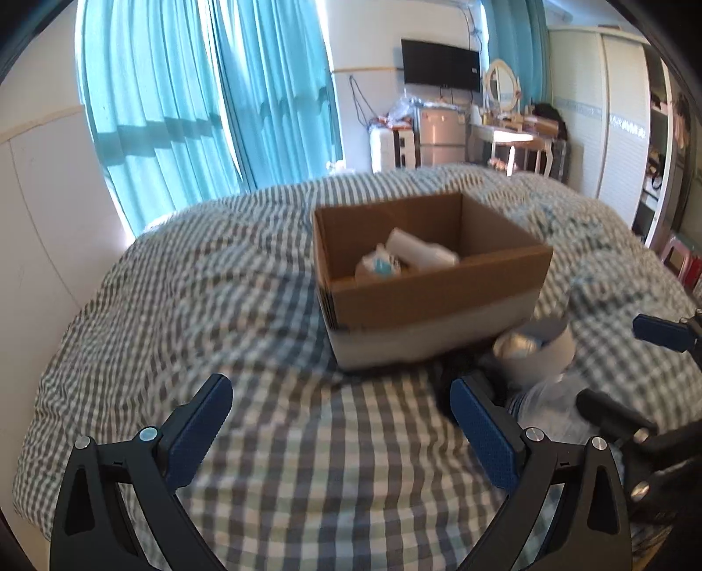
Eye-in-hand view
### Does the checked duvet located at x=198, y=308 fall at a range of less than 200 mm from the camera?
no

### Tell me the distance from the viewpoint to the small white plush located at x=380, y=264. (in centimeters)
32.3 cm

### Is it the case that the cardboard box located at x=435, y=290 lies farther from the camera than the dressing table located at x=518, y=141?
no

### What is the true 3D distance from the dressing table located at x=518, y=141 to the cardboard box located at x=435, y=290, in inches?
63.2 in

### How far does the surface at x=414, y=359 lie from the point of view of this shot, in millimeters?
233 mm

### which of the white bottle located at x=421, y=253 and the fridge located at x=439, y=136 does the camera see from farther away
the fridge

